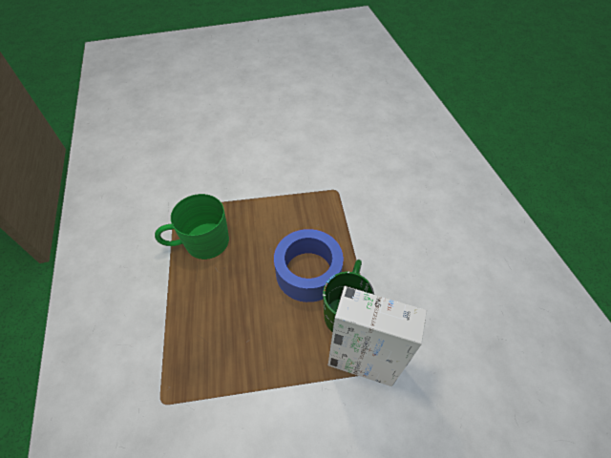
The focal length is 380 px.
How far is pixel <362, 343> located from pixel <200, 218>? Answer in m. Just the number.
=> 0.383
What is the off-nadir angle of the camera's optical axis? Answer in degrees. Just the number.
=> 36
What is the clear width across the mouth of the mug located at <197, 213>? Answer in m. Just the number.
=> 0.084
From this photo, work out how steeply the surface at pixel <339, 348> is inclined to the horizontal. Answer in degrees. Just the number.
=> 90
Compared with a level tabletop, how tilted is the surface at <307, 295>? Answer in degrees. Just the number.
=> 90
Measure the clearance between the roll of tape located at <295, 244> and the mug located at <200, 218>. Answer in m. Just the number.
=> 0.094
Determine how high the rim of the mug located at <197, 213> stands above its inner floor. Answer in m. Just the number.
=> 0.076
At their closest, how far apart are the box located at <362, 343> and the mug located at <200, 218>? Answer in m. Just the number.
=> 0.241
